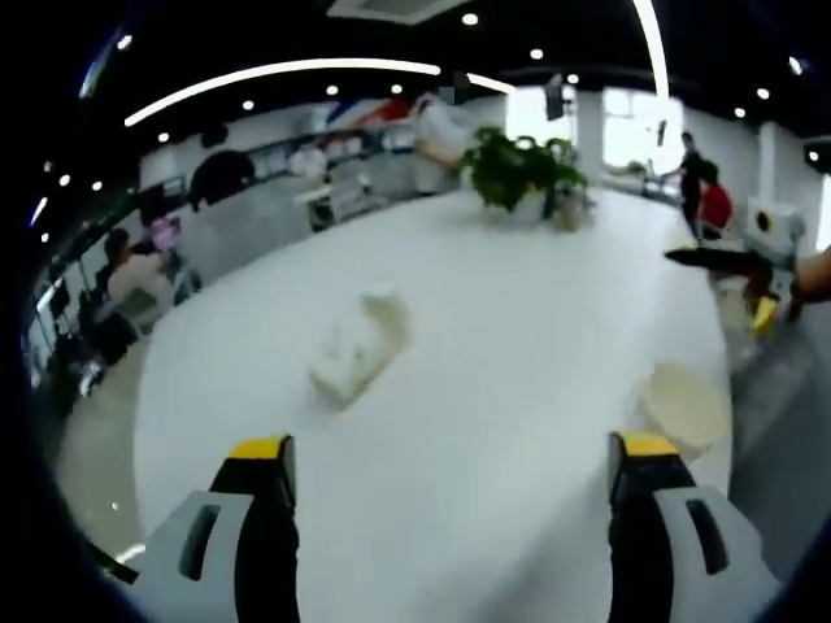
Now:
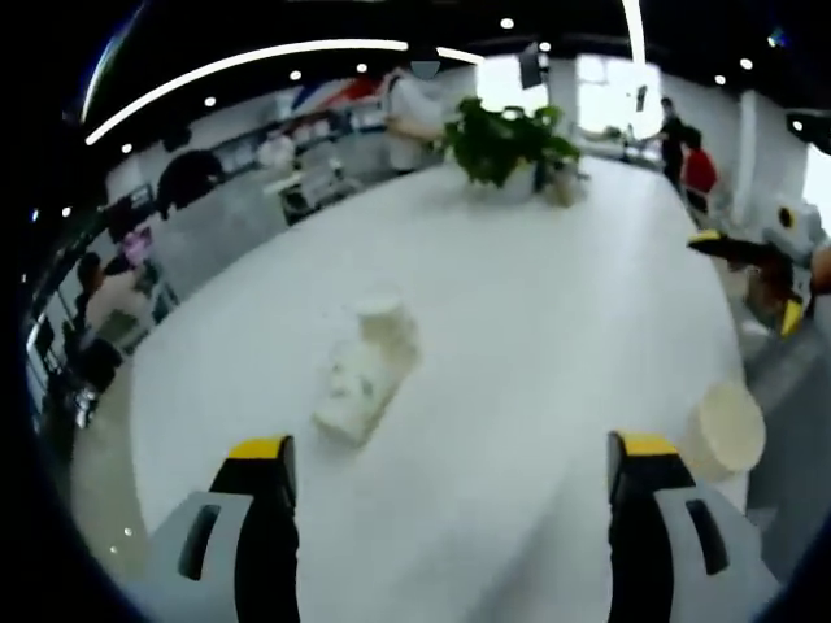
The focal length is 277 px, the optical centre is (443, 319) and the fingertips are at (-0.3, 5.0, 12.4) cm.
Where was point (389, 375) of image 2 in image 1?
[382, 350]
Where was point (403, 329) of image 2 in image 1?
[399, 314]
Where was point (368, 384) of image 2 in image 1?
[361, 351]
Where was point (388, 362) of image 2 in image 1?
[384, 339]
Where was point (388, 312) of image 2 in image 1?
[388, 297]
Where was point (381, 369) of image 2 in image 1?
[376, 343]
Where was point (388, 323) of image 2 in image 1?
[388, 307]
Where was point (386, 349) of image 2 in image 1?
[383, 328]
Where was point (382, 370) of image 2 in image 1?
[377, 344]
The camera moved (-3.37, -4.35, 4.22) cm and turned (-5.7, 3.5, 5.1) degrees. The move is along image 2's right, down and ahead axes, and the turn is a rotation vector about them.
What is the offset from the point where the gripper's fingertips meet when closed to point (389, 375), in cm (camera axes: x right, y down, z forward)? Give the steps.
Match in image 1: (382, 350)
Lens distortion: small
Without the rotation = (382, 350) rotated by (5.7, -3.5, -5.1) degrees = (366, 329)
Shift in y = 329 - 375 = -46 px
Pixels from centre = 329 - 319 = 10 px
Depth = (focal length × move down - pixels from centre × move ahead) / shift = (277 × (-4.35) - 10 × 4.22) / (-46) = (-1204.95 - 42.2) / (-46) = -1247.15 / (-46) = 27.1 cm
Right of the camera ≈ -5.5 cm
Down from the camera ≈ 5.6 cm
Offset = (right, down, depth) - fingertips = (-5.5, 5.6, 27.1) - (-0.3, 5.0, 12.4) = (-5.2, 0.6, 14.7) cm
Would closing now pinch that exact spot? no
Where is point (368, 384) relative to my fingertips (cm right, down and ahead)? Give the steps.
Match in image 1: (361, 351)
Lens distortion: small
Without the rotation = (361, 351) rotated by (5.7, -3.5, -5.1) degrees = (345, 332)
Shift in y = 332 - 384 = -52 px
Pixels from centre = 332 - 319 = 13 px
Depth = (focal length × move down - pixels from centre × move ahead) / shift = (277 × (-4.35) - 13 × 4.22) / (-52) = (-1204.95 - 54.86) / (-52) = -1259.81 / (-52) = 24.2 cm
Right of the camera ≈ -7.0 cm
Down from the camera ≈ 5.9 cm
Offset = (right, down, depth) - fingertips = (-7.0, 5.9, 24.2) - (-0.3, 5.0, 12.4) = (-6.7, 0.9, 11.8) cm
Would closing now pinch that exact spot? no
